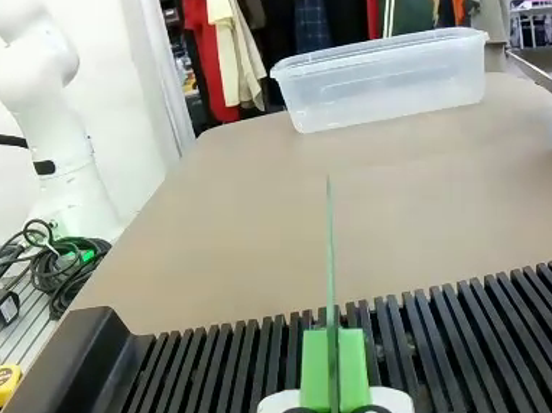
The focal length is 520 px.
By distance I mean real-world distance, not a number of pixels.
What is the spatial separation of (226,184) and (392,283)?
345 millimetres

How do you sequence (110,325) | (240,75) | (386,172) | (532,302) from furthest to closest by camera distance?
(240,75)
(386,172)
(110,325)
(532,302)

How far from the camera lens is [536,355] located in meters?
0.201

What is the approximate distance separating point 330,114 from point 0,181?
1535 millimetres

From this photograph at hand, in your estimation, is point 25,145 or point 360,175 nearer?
point 360,175

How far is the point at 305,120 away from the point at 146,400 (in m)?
0.577

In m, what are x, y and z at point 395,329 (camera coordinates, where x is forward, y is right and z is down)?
(0.250, 0.059, 0.062)

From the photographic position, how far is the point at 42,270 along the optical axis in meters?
0.790

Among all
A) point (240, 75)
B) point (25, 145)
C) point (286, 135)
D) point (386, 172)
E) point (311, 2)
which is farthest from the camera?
point (240, 75)

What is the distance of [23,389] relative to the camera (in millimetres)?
231

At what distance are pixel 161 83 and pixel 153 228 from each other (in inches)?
67.25

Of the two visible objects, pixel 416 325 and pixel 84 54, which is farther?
pixel 84 54

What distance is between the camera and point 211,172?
0.696m

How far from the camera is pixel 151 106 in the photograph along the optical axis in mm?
1991

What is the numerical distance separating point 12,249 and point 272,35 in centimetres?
137.9

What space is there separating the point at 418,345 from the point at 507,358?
1.72 inches

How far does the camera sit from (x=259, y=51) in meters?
2.010

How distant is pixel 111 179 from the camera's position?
2.024m

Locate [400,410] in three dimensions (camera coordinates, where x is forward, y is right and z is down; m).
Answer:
(0.117, 0.029, 0.050)

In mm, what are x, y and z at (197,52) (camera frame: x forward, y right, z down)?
(2133, -342, -650)

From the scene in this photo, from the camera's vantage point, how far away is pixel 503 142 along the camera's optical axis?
0.547 meters

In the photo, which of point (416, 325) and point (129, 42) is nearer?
point (416, 325)

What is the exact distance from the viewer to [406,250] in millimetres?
363
